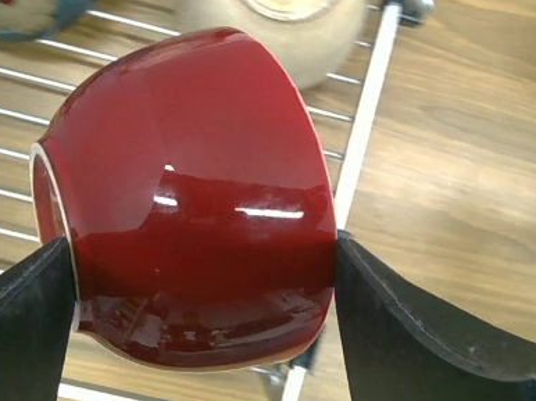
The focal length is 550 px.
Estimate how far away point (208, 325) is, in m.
0.143
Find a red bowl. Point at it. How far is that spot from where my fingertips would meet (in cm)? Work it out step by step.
Where the fingertips would meet: pixel (206, 251), depth ≈ 14.9 cm
Red bowl: pixel (178, 169), depth ≈ 13.5 cm
Ahead = object depth - fingertip depth = 13.5 - 14.9 = -1.4 cm
Right of the fingertips ≈ -0.6 cm
Down from the fingertips ≈ -2.2 cm
Straight-line distance = sqrt(ahead^2 + right^2 + down^2) = sqrt((-1.4)^2 + (-0.6)^2 + (-2.2)^2) = 2.7 cm
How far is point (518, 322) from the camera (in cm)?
39.7
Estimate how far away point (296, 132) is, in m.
0.142
